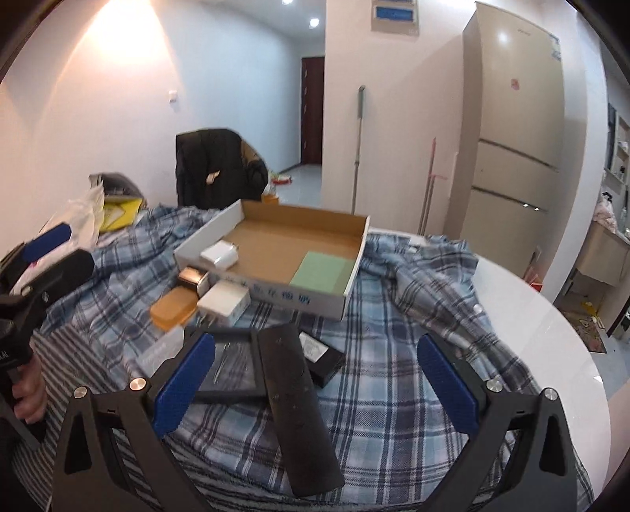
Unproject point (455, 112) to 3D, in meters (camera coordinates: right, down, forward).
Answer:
(0.907, -0.966, 1.126)

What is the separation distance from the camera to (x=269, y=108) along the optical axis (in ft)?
9.49

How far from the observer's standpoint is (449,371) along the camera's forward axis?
0.236 feet

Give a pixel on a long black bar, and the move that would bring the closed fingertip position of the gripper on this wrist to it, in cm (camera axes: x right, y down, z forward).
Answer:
[295, 394], offset (-1.4, 6.0, 2.9)

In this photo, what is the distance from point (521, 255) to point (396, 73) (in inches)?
53.35

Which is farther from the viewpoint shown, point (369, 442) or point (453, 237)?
point (453, 237)

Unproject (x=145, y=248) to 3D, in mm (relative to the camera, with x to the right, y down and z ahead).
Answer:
(-293, -26, 348)

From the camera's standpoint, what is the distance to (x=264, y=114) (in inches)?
111.65

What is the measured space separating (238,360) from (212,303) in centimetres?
7.3

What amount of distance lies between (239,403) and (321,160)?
446.5cm

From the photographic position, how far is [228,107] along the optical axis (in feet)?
7.04

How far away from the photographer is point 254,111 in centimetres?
259.5

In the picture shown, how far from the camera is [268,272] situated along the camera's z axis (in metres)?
0.32

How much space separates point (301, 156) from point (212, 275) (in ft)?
14.74

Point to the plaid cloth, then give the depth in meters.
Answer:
(394,355), 0.213 meters

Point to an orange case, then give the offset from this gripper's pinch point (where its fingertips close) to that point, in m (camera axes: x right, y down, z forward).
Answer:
[173,307], offset (-0.158, 0.013, 0.106)

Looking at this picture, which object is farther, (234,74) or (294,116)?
(294,116)

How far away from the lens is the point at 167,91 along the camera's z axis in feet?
4.39

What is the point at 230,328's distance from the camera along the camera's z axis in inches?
8.15

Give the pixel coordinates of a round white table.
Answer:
(532, 315)

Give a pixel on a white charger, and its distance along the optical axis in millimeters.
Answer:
(219, 254), 312 millimeters

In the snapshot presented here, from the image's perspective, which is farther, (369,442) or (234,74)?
(234,74)

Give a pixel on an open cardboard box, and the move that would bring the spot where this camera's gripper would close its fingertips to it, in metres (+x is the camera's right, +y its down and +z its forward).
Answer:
(289, 240), offset (-0.041, -0.073, 0.258)
